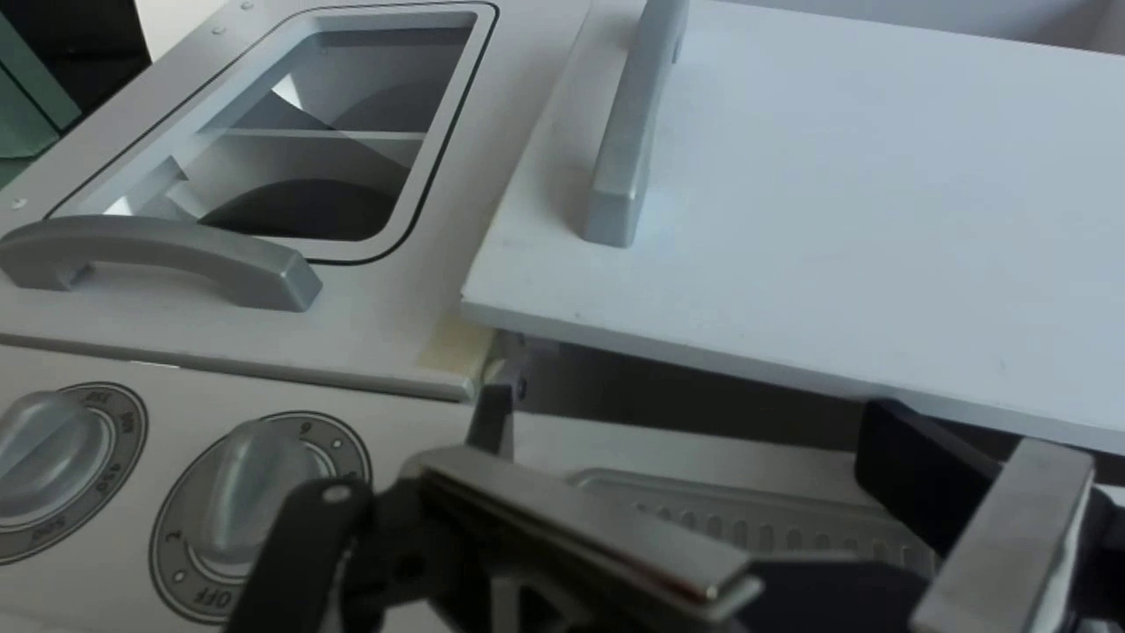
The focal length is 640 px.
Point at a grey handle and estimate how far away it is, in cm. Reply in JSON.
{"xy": [619, 185], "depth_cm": 16.3}
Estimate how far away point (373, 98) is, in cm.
41.3
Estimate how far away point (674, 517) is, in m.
0.154
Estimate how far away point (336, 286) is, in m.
0.223
